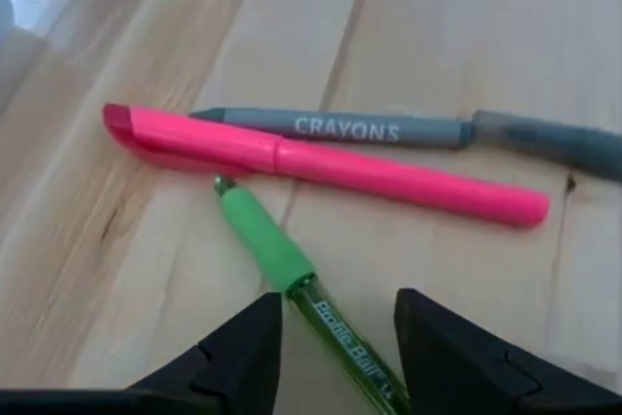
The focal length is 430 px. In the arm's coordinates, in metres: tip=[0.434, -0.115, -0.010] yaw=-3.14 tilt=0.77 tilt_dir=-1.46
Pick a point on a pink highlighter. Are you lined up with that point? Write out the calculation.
Pink highlighter: at (340, 165)
Going straight down, the gripper lands at: (342, 313)
Gap right in the picture ≈ 0.001 m
Gap up in the picture ≈ 0.038 m
Picture right, in the arm's axes = (cos(yaw), sin(yaw)) = (cos(-3.14), sin(-3.14)) = (-1.000, -0.002)
Picture up, in the arm's axes = (-sin(yaw), cos(yaw)) = (0.002, -1.000)
Move = gap right × picture right + gap up × picture up = 0.001 × (-1.000, -0.002) + 0.038 × (0.002, -1.000) = (-0.001, -0.038) m
Target = tip + move = (0.434, -0.115) + (-0.001, -0.038) = (0.433, -0.153) m
Distance to move = √((-0.001)² + (-0.038)²) = 0.038 m
Lined up (within 0.02 m)? 0.038 ≥ 0.02, so no
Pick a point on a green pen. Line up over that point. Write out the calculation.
Green pen: at (275, 254)
Going straight down, the gripper lands at: (342, 313)
Gap right in the picture ≈ -0.016 m
Gap up in the picture ≈ 0.014 m
Picture right, in the arm's axes = (cos(yaw), sin(yaw)) = (cos(-3.14), sin(-3.14)) = (-1.000, -0.002)
Picture up, in the arm's axes = (-sin(yaw), cos(yaw)) = (0.002, -1.000)
Move = gap right × picture right + gap up × picture up = -0.016 × (-1.000, -0.002) + 0.014 × (0.002, -1.000) = (0.016, -0.014) m
Target = tip + move = (0.434, -0.115) + (0.016, -0.014) = (0.450, -0.129) m
Distance to move = √(0.016² + (-0.014)²) = 0.021 m
Already lined up (within 0.02 m)? 0.021 ≥ 0.02, so no
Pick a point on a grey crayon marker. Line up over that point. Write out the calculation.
Grey crayon marker: at (353, 128)
Going straight down, the gripper lands at: (342, 313)
Gap right in the picture ≈ 0.005 m
Gap up in the picture ≈ 0.051 m
Picture right, in the arm's axes = (cos(yaw), sin(yaw)) = (cos(-3.14), sin(-3.14)) = (-1.000, -0.002)
Picture up, in the arm's axes = (-sin(yaw), cos(yaw)) = (0.002, -1.000)
Move = gap right × picture right + gap up × picture up = 0.005 × (-1.000, -0.002) + 0.051 × (0.002, -1.000) = (-0.005, -0.051) m
Target = tip + move = (0.434, -0.115) + (-0.005, -0.051) = (0.429, -0.166) m
Distance to move = √((-0.005)² + (-0.051)²) = 0.051 m
Already lined up (within 0.02 m)? 0.051 ≥ 0.02, so no
